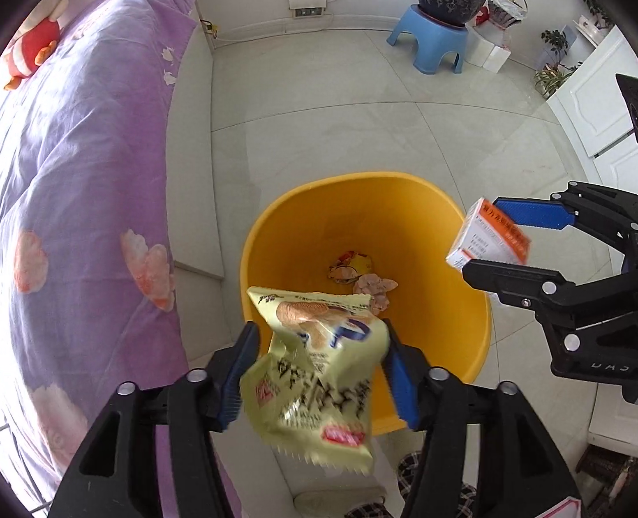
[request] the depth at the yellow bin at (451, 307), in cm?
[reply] 24.6 cm or so.
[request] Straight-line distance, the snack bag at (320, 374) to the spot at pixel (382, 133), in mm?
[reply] Around 712 mm.
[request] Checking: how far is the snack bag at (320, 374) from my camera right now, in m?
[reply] I'd estimate 0.083 m.
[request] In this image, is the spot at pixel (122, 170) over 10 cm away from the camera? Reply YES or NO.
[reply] YES
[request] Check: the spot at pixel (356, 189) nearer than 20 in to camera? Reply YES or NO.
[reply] YES
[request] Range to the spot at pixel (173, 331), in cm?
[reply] Depth: 18.3 cm.
